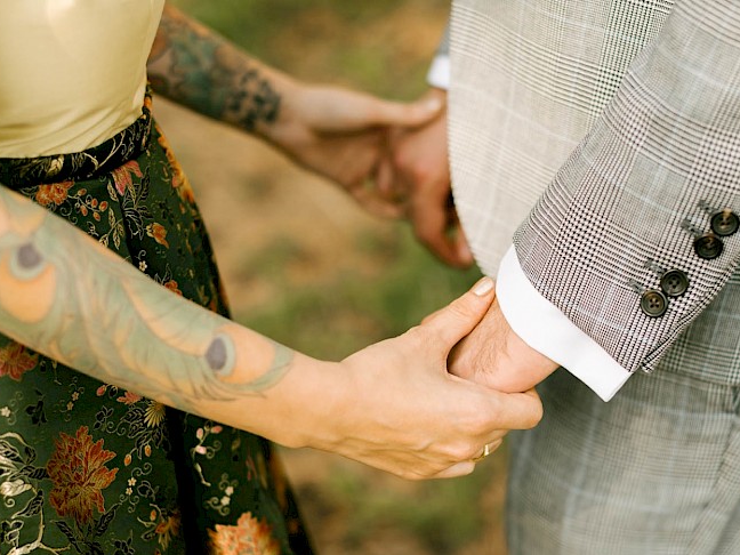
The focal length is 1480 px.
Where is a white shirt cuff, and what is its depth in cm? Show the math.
Position in the image: (555, 331)
Opposite edges: (497, 274), (617, 392)
Apparent size = √((617 − 497)² + (392 − 274)²) = 168 px
Real size ≈ 10.3 cm
Depth = focal length × real size / apparent size = 1480 × 10.3 / 168 = 90.7 cm
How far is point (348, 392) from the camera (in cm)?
87.0
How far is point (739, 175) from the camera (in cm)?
83.9
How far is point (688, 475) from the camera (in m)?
1.01
